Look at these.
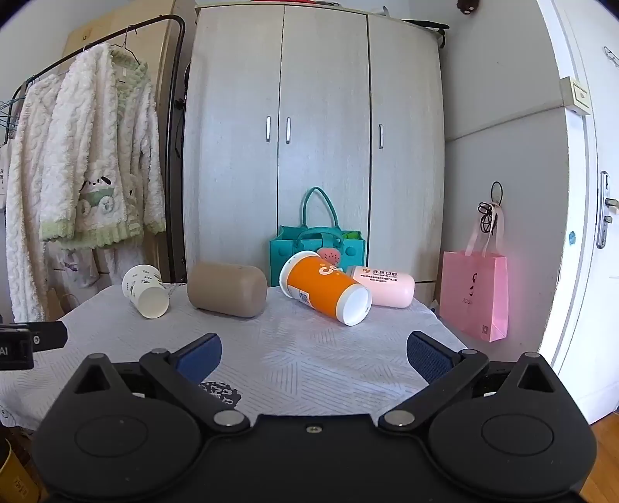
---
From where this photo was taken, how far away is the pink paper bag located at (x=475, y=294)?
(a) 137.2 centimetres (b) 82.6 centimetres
b
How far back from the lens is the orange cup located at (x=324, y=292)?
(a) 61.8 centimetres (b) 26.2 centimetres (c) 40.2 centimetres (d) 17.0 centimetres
c
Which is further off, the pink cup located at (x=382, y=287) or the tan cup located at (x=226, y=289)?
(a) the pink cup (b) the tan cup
a
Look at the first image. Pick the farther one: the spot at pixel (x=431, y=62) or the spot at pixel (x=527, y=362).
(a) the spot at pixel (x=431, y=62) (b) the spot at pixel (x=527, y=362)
a
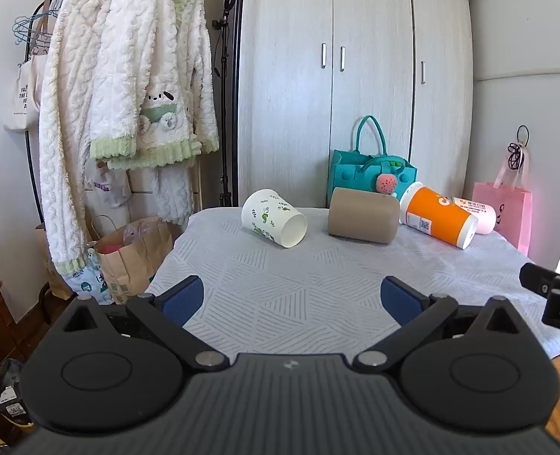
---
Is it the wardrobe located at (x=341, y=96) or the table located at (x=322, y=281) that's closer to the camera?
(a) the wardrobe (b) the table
b
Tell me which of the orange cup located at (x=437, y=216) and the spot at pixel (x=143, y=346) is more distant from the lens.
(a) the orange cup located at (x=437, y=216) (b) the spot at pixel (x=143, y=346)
a
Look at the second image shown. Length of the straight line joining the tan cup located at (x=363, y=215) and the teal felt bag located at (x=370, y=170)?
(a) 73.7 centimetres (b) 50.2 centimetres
b
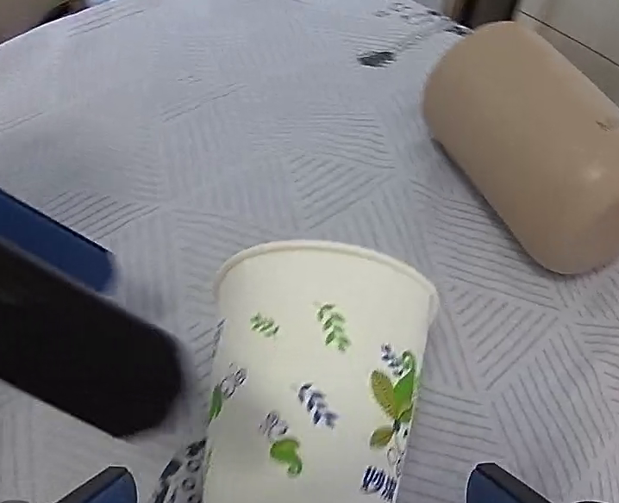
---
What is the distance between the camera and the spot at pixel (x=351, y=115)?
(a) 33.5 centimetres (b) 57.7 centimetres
a
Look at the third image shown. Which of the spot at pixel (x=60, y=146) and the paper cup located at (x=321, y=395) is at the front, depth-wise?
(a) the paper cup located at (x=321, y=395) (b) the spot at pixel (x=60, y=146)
a
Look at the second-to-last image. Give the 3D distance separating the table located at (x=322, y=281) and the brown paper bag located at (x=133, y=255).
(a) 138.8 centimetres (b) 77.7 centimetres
b
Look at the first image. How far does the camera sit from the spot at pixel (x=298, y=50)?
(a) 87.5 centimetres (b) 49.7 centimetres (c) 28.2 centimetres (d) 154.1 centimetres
a
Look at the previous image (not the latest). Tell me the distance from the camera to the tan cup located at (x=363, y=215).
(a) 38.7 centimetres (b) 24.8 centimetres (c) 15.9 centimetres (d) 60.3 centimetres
a
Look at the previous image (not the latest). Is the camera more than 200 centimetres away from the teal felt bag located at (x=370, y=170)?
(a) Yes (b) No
b
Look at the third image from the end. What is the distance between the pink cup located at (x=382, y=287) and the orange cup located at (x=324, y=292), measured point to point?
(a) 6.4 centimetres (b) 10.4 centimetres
b
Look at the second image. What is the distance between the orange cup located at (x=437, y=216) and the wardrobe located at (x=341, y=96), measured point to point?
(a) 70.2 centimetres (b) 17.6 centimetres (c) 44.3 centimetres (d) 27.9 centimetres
a
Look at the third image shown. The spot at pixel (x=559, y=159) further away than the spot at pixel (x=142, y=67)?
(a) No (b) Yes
a
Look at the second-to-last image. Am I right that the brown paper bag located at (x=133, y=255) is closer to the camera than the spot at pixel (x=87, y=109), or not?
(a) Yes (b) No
b
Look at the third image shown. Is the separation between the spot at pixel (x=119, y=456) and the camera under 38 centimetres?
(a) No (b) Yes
b
